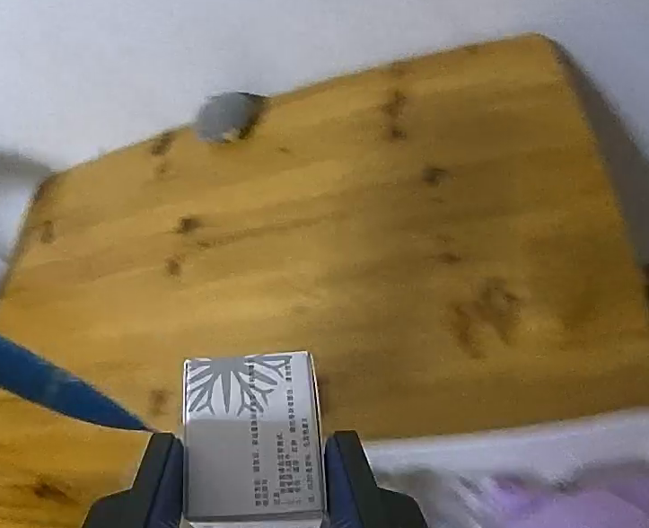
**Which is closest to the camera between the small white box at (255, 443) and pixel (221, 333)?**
small white box at (255, 443)

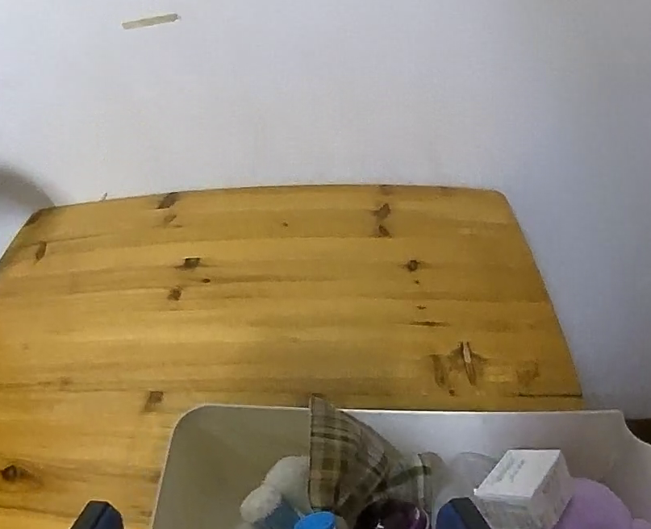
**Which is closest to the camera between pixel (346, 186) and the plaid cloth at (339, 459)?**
plaid cloth at (339, 459)

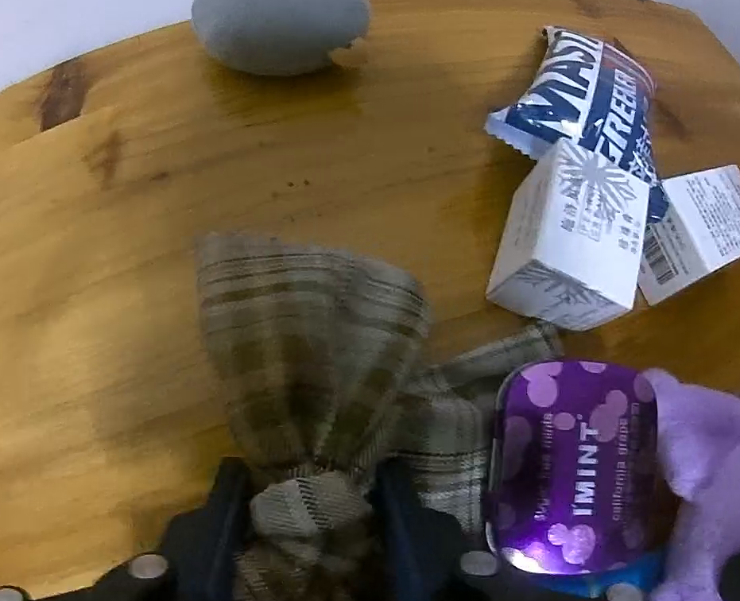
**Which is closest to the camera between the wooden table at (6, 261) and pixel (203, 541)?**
pixel (203, 541)

